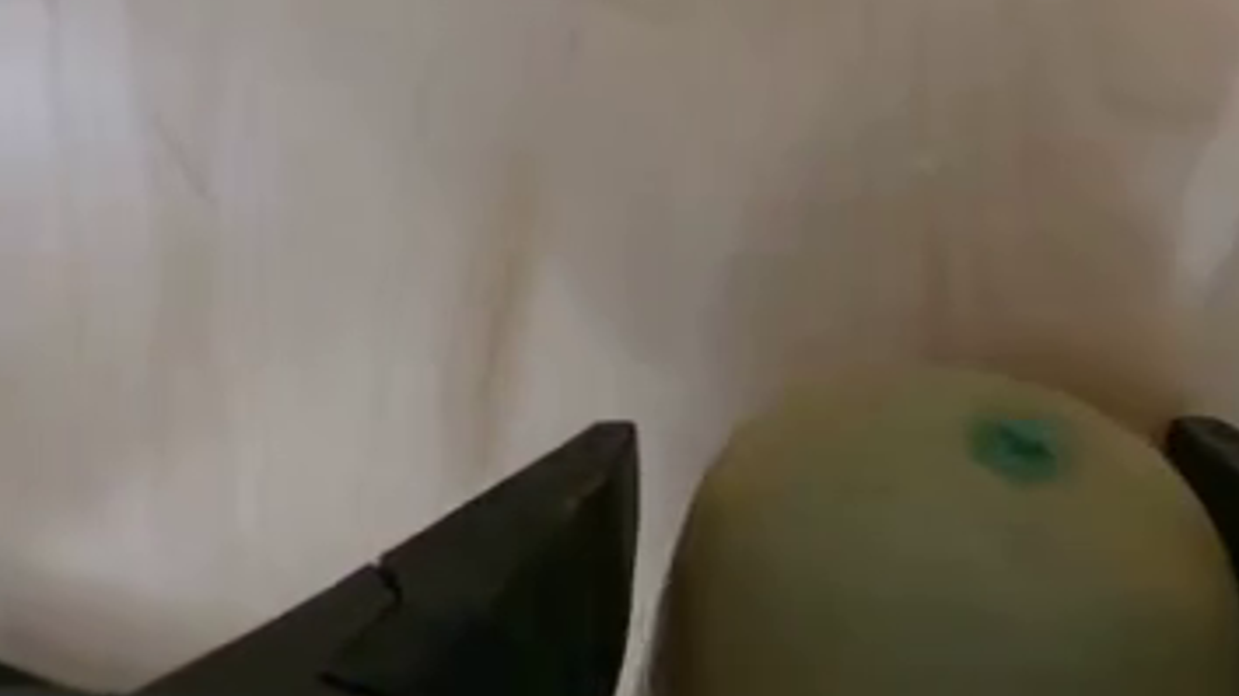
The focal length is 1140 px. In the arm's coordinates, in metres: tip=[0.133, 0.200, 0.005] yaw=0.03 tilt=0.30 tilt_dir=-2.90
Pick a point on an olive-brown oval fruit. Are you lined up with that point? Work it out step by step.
Olive-brown oval fruit: at (943, 634)
Going straight down, the gripper lands at: (898, 466)
Error right in the image: about 0.009 m
Error up in the image: about 0.007 m (measured parallel to the ground, though from here the point appears below the landing spot)
Image right, in the arm's axes = (cos(yaw), sin(yaw)) = (cos(0.03), sin(0.03)) = (1.000, 0.030)
Image up, in the arm's axes = (-sin(yaw), cos(yaw)) = (-0.030, 1.000)
Move = error right * image right + error up * image up = 0.009 * (1.000, 0.030) + 0.007 * (-0.030, 1.000) = (0.009, 0.007) m
Target = tip + move = (0.133, 0.200) + (0.009, 0.007) = (0.142, 0.207) m
Length of the move = sqrt(0.009^2 + 0.007^2) = 0.011 m
Lined up (within 0.02 m)? 0.011 < 0.02, so yes
